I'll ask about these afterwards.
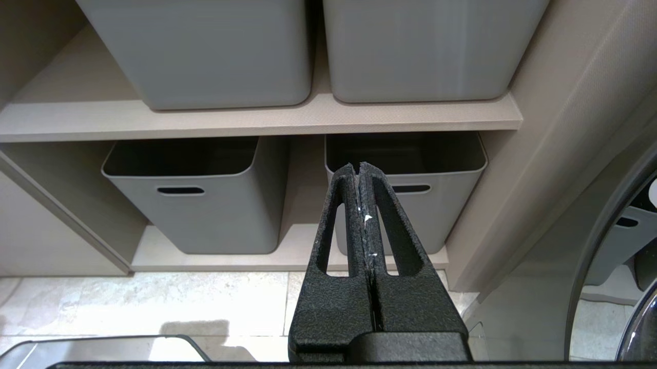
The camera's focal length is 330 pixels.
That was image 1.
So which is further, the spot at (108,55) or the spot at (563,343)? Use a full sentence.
Between the spot at (108,55) and the spot at (563,343), the greater distance from the camera belongs to the spot at (108,55).

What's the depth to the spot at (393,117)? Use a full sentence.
From where the picture was taken, the spot at (393,117) is about 43 cm away.

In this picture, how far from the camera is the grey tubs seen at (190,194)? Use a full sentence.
The camera sees the grey tubs seen at (190,194) at a depth of 58 cm.

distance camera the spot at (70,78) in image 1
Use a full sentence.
The spot at (70,78) in image 1 is at a depth of 53 cm.

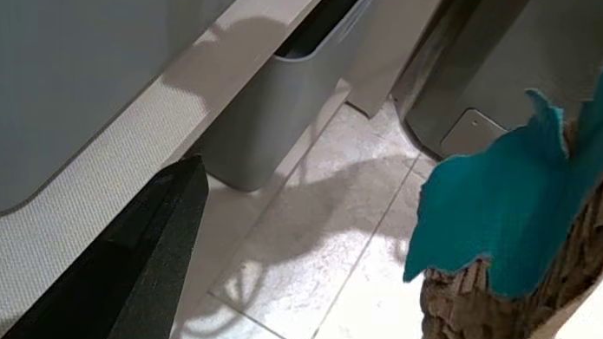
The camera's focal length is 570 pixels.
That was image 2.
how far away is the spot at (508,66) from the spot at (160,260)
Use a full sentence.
The spot at (160,260) and the spot at (508,66) sit about 64 cm from each other.

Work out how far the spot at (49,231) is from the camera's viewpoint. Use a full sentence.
Along the camera's viewing axis, the spot at (49,231) is 28 cm out.

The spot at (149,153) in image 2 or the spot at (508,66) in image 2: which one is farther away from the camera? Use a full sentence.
Of the spot at (149,153) in image 2 and the spot at (508,66) in image 2, the more distant from the viewpoint is the spot at (508,66) in image 2.

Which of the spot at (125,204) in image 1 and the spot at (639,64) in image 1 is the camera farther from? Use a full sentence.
Of the spot at (125,204) in image 1 and the spot at (639,64) in image 1, the one with the larger depth is the spot at (125,204) in image 1.

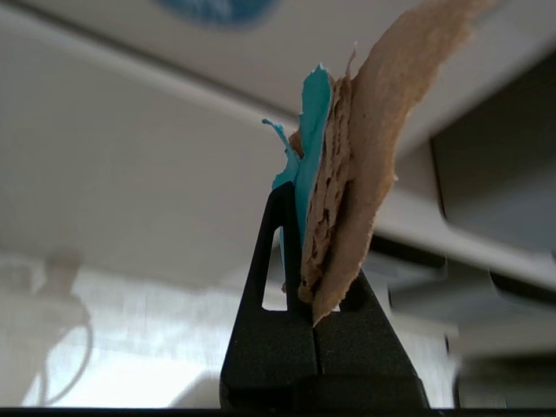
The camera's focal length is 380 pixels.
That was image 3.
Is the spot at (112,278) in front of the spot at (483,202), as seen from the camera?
No.

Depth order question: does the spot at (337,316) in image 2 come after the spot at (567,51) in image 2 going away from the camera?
Yes.

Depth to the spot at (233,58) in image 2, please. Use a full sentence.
The camera sees the spot at (233,58) in image 2 at a depth of 35 cm.

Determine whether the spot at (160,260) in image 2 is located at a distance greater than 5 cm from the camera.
Yes.

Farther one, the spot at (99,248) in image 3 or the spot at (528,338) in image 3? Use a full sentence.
Between the spot at (99,248) in image 3 and the spot at (528,338) in image 3, the one lying at greater depth is the spot at (528,338) in image 3.

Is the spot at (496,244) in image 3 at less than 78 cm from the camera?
Yes.

